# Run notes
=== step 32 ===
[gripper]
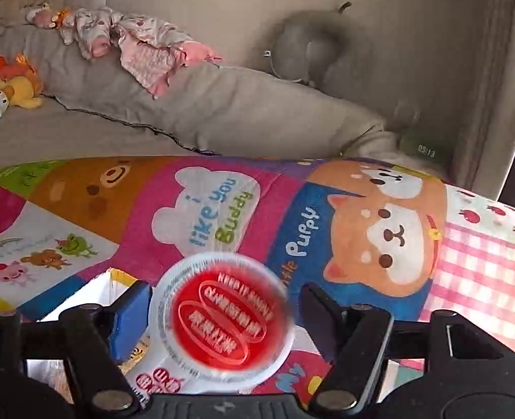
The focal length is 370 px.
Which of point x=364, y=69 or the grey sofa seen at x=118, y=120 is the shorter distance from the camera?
point x=364, y=69
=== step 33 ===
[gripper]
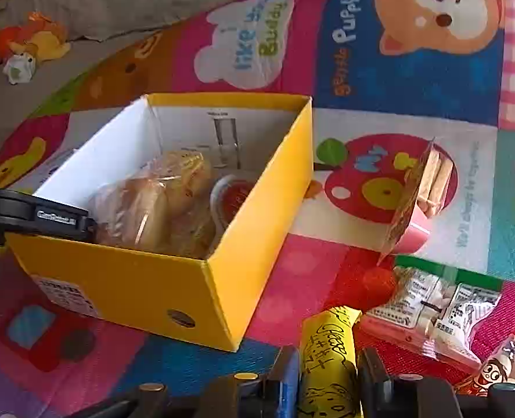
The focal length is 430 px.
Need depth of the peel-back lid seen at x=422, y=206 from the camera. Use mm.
288 mm
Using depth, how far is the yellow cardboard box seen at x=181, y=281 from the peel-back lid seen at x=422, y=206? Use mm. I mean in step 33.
174 mm
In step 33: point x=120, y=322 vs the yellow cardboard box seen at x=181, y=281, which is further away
point x=120, y=322
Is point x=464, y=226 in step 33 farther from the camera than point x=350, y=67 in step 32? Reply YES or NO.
NO
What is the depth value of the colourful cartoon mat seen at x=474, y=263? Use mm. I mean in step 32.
409 mm
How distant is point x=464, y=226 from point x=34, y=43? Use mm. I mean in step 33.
1459 mm
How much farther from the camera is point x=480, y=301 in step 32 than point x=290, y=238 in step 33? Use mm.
71 mm
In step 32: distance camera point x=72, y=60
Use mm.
1302 mm
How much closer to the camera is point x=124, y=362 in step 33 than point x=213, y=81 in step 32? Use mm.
876 mm
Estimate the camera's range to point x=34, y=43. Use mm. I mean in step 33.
1267 mm
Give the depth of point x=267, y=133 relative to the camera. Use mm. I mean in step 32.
1081 mm
